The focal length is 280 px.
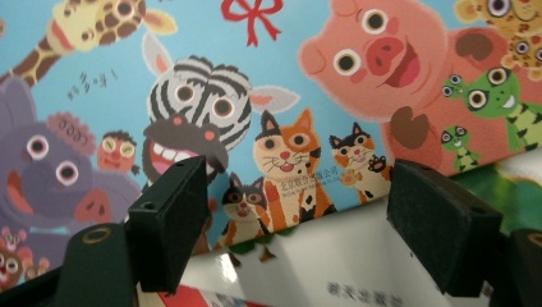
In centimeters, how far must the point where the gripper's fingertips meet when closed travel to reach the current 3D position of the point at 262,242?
2.9

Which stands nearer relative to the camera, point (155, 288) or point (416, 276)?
point (155, 288)

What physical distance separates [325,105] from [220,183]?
0.05m

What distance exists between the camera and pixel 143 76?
103 mm

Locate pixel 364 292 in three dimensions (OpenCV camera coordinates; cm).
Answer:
(3.4, 4.9, 9.8)

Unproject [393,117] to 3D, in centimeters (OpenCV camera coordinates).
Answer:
(4.3, -1.3, 9.7)

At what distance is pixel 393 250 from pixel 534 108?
0.224 ft

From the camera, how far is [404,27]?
9.7cm

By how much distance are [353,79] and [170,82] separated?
6.6 centimetres

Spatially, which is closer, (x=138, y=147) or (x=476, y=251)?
(x=476, y=251)

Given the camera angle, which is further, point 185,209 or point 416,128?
point 416,128

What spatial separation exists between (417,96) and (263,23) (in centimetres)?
6.0

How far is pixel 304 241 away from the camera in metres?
0.11

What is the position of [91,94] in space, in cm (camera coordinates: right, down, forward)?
(-6.7, -2.3, 10.4)

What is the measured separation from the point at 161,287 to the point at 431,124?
3.81 inches

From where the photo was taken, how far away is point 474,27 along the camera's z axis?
96 mm

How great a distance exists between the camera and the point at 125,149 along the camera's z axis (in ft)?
0.34

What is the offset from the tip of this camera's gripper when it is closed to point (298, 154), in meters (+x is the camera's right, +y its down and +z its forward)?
(0.001, -0.008, -0.014)

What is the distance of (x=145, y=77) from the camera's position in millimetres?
103

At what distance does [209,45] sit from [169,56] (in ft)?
0.05

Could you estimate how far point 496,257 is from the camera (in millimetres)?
60

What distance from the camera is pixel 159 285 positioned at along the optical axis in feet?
0.21

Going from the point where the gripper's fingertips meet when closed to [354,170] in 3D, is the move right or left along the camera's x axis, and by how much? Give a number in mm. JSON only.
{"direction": "right", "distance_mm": 21}

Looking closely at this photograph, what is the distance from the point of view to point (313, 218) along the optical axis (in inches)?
3.84

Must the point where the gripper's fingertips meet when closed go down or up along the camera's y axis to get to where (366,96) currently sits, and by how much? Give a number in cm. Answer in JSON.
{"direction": "up", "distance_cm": 2.9}
